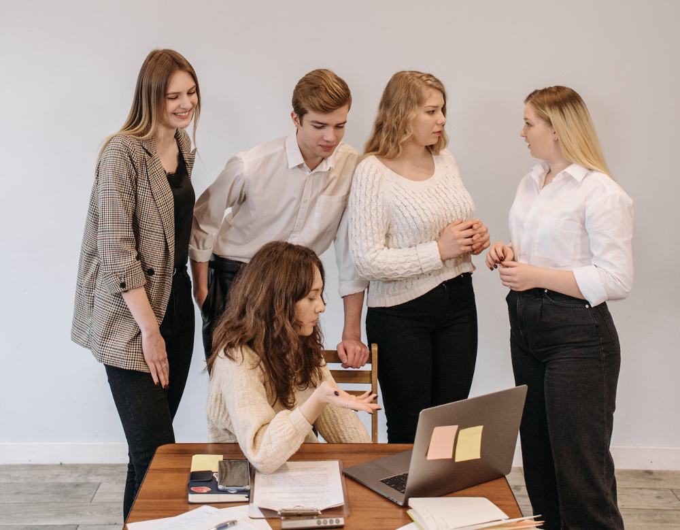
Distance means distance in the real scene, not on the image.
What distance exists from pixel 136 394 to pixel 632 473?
2.35 metres

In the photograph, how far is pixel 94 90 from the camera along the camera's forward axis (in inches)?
111

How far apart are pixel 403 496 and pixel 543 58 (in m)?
2.08

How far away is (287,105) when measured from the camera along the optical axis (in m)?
2.81

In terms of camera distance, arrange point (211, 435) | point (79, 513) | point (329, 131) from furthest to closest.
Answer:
point (79, 513) → point (329, 131) → point (211, 435)

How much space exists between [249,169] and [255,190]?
75mm

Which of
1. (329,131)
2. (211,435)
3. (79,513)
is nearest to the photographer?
(211,435)

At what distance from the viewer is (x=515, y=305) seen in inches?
81.7

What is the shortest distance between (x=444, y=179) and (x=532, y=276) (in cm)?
46

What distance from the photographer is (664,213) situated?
2.87 m

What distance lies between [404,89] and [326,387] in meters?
1.10

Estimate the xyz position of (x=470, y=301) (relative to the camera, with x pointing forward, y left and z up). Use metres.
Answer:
(2.22, -0.44, -0.12)

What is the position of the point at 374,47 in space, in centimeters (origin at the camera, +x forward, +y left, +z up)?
(276, -14, 91)

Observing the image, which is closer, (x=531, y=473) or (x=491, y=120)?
(x=531, y=473)

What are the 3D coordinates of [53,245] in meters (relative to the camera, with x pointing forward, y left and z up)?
(2.93, 1.28, 0.08)

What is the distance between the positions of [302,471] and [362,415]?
1.67 meters

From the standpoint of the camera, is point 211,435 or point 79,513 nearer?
point 211,435

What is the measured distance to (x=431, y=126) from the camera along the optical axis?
2.13m

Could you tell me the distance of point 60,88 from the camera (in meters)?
2.81

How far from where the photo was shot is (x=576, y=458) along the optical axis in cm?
197

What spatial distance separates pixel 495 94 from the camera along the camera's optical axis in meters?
2.80

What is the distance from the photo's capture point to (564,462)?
1987 millimetres
